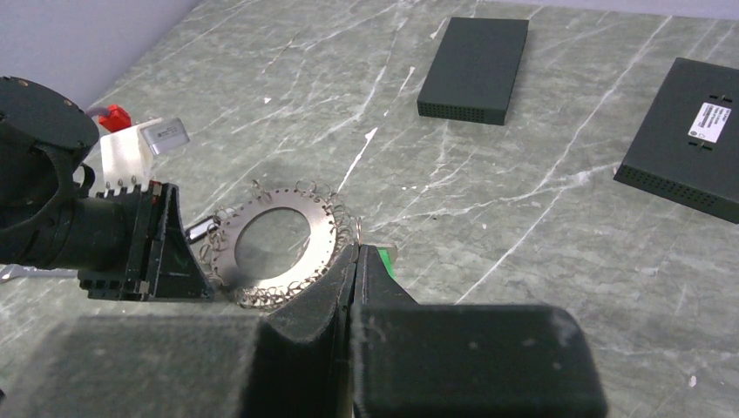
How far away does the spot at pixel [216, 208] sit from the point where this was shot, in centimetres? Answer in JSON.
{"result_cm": 44.7}
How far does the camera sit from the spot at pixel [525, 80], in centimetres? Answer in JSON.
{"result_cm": 45.1}
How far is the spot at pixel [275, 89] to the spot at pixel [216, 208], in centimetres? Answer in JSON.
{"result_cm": 20.1}
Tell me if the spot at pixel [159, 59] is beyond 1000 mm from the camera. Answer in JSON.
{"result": false}
